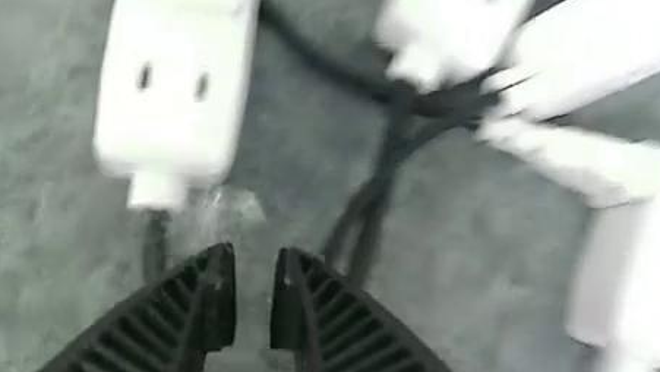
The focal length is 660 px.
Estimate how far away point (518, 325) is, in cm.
16.9
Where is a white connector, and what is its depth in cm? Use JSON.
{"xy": [182, 28], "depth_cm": 14.2}
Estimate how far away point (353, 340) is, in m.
0.106
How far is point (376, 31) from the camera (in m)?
0.171
